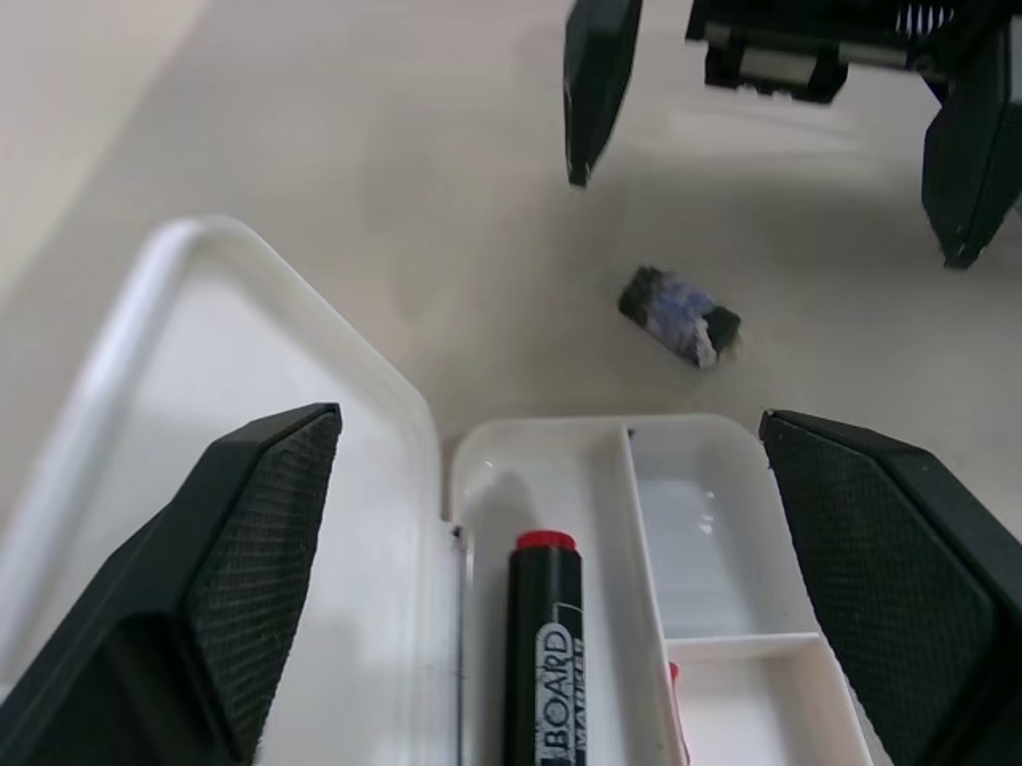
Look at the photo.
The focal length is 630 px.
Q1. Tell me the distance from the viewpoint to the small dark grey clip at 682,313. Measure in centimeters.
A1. About 20.7 centimeters

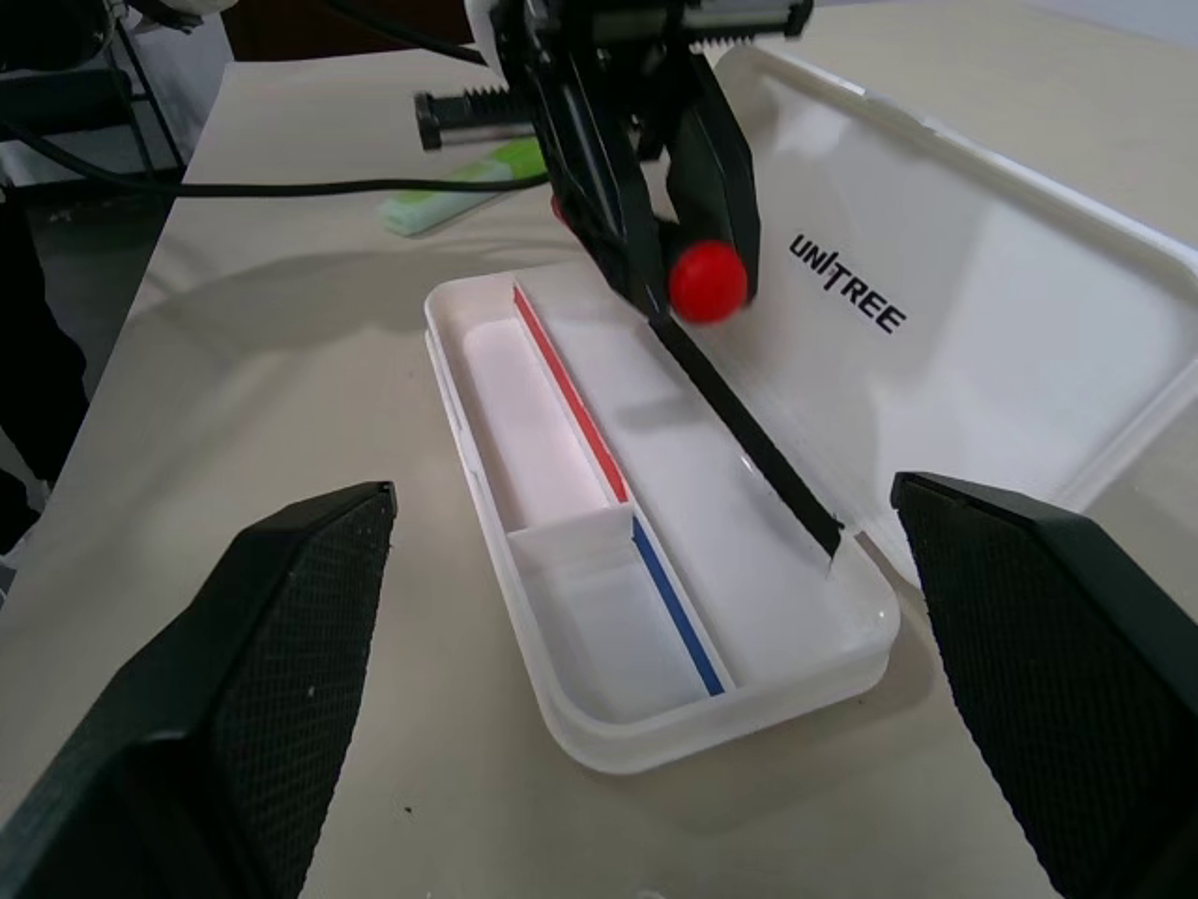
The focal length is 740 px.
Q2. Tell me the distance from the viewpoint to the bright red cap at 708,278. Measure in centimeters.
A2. About 17.5 centimeters

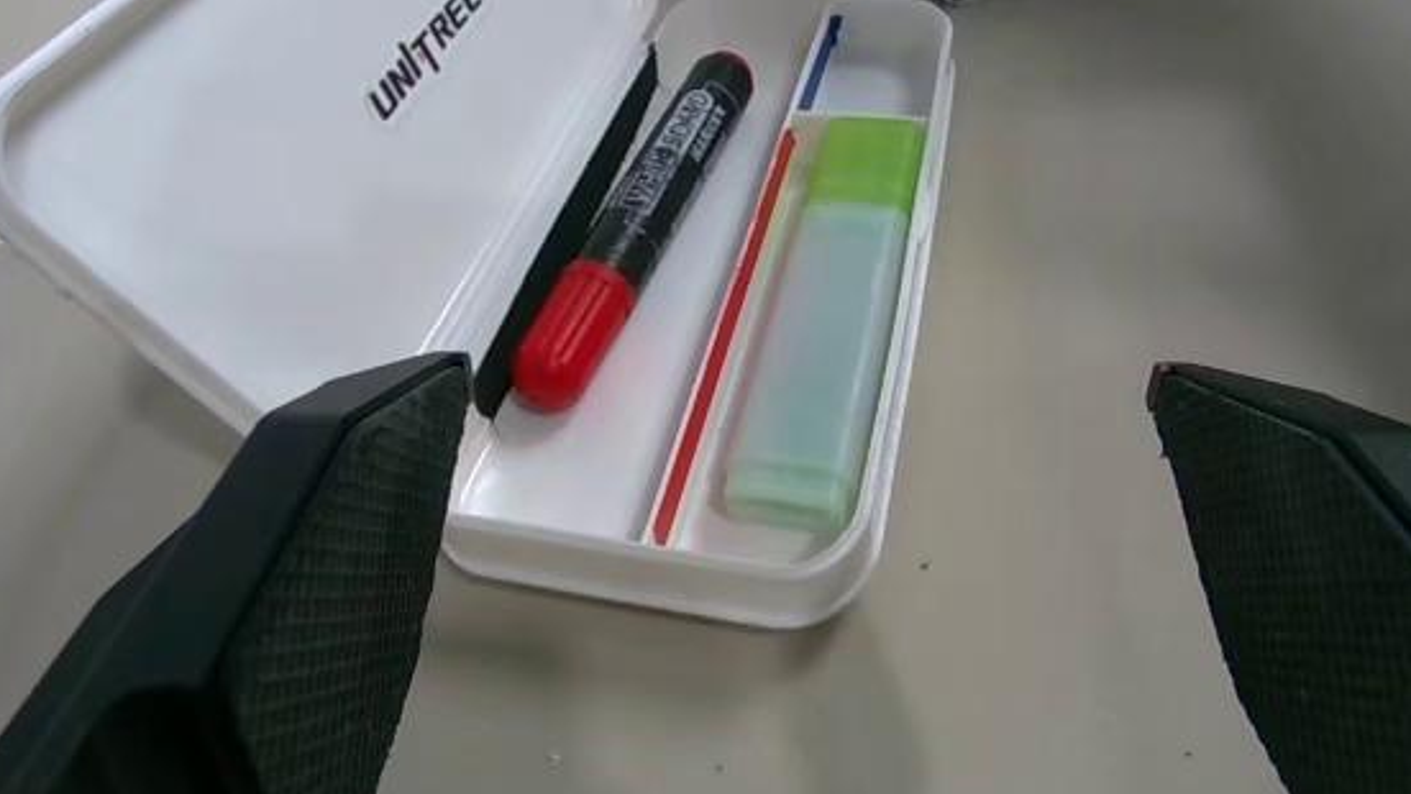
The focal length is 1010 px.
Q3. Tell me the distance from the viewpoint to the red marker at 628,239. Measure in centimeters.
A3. About 23.3 centimeters

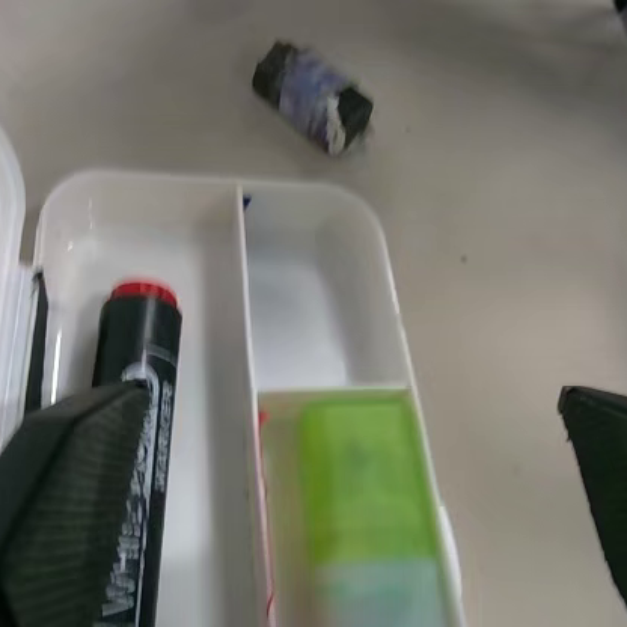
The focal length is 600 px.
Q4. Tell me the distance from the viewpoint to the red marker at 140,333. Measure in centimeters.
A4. About 13.6 centimeters

